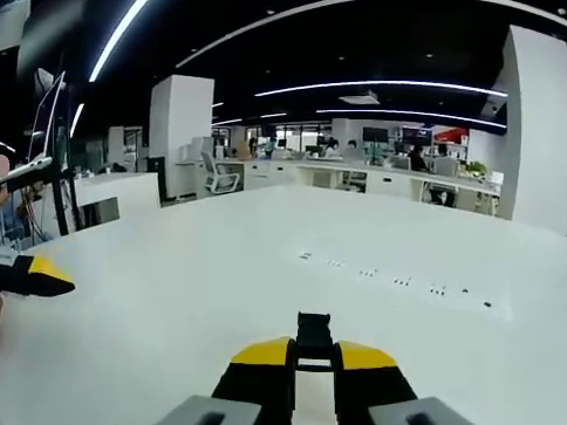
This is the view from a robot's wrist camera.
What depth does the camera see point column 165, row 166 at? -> 4337 millimetres or so.
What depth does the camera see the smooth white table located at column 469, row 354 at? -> 127 millimetres or so.
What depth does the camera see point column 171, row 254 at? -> 326 millimetres or so.
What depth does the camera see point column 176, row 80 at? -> 4003 millimetres or so.
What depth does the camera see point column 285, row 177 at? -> 2670 millimetres or so.
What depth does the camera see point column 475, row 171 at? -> 2943 millimetres or so.
